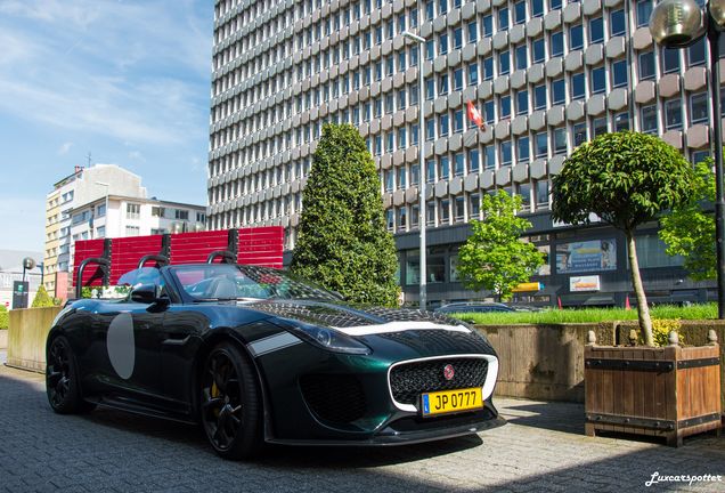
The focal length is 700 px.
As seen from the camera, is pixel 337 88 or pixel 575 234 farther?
pixel 337 88

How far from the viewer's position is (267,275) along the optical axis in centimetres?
609

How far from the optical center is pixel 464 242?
4719 cm

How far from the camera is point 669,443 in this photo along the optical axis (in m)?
5.00

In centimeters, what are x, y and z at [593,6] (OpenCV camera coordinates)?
(1337, -1390, 4047)

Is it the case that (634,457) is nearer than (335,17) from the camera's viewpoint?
Yes

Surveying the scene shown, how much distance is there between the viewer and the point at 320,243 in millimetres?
11297

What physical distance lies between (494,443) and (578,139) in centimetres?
3851

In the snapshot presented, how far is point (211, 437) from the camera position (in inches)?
188

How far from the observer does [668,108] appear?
37.2 meters

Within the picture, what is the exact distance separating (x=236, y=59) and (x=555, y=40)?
4022cm

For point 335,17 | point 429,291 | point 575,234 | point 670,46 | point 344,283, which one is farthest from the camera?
point 335,17

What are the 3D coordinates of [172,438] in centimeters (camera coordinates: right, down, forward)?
(-149, 151, 550)

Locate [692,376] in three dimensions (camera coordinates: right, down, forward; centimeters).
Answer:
(244, 96, 516)

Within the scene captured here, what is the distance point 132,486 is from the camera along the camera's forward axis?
3.97m

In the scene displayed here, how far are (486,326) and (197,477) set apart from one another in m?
5.07

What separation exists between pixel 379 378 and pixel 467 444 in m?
1.32

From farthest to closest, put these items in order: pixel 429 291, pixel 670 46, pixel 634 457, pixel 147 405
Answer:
pixel 429 291 → pixel 670 46 → pixel 147 405 → pixel 634 457

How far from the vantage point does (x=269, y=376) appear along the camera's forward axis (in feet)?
14.4

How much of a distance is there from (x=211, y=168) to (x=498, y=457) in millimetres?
75226

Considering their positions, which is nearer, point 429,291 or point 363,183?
point 363,183

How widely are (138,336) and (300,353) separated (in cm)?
202

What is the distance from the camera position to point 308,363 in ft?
14.0
